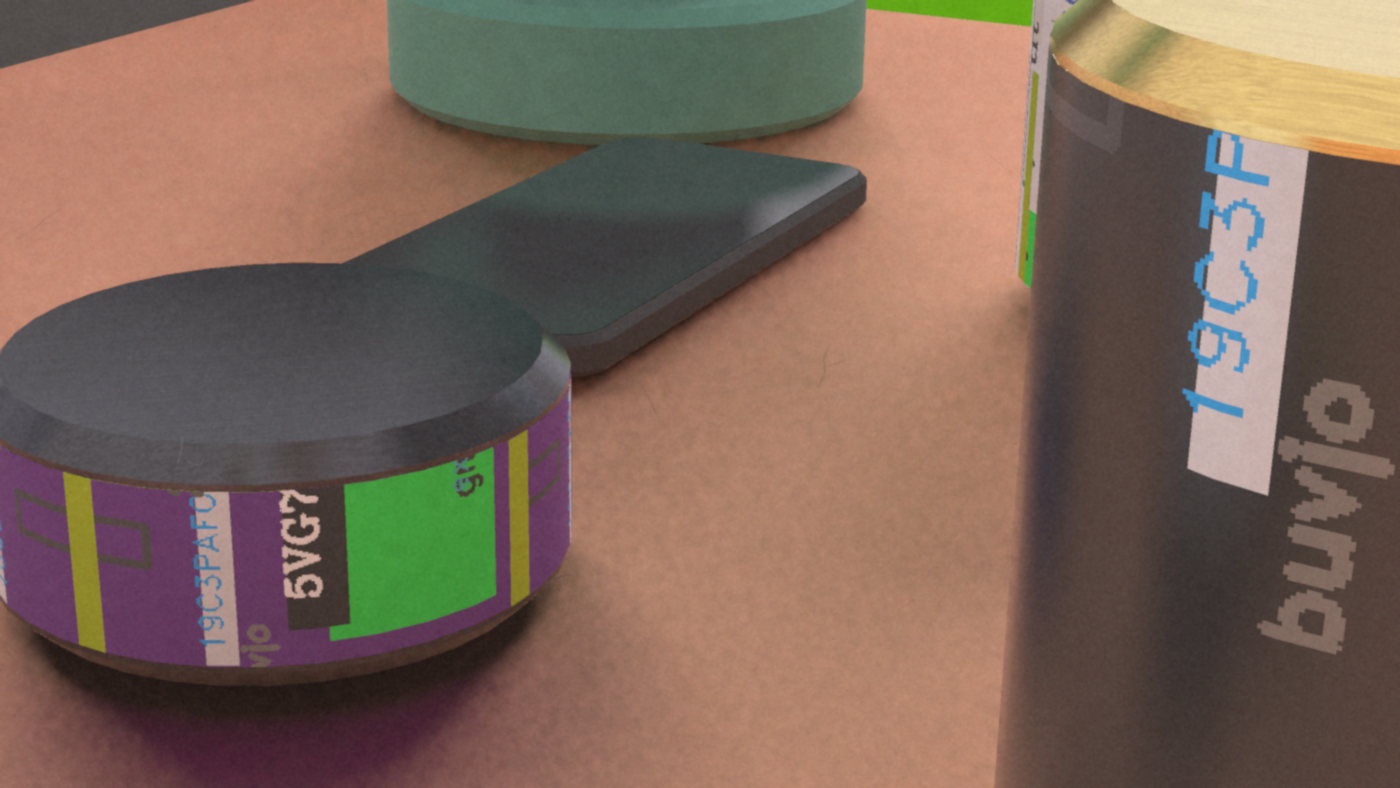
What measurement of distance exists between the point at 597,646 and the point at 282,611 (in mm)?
45

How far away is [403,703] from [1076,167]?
0.149m

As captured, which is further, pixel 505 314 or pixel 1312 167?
pixel 505 314

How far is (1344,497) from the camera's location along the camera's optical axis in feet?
0.521

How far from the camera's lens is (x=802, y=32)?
571mm

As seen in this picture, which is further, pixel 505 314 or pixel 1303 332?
pixel 505 314

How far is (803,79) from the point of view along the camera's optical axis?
0.576m

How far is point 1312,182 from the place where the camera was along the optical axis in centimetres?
15.3

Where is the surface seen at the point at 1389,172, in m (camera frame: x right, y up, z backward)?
(0.047, 0.015, -0.150)

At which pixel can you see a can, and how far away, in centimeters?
[280, 471], 28.3 centimeters

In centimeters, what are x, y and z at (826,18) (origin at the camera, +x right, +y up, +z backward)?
(3.3, 9.8, -57.7)

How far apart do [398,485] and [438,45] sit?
30.5cm

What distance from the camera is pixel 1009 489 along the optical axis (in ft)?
1.189

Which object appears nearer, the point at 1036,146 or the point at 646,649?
the point at 646,649

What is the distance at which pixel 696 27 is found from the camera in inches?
21.81

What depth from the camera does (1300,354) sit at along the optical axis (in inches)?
6.20

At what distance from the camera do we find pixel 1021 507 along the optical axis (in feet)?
0.635

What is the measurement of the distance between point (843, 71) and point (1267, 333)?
0.440m
